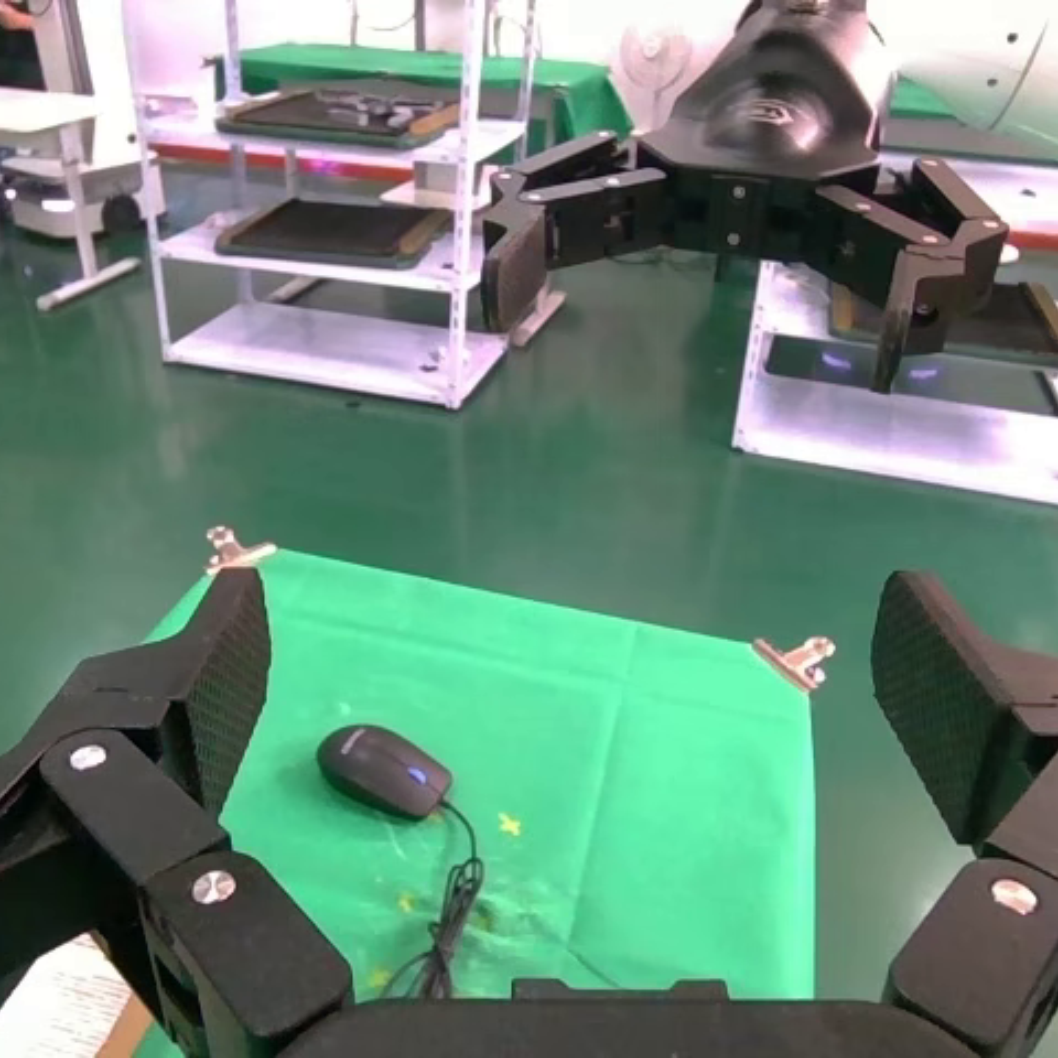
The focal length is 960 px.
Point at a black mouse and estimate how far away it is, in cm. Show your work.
Location: (375, 765)
Opposite edges: (325, 741), (441, 799)
Size in the image = sqrt((441 - 325)^2 + (799 - 741)^2) = 130 px
True size: about 9.7 cm
Distance from the camera = focal length * true size / size in the image = 960 * 9.7 / 130 = 71.6 cm
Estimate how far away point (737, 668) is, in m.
0.87
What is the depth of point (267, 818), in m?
0.69
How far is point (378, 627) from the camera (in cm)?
88.6
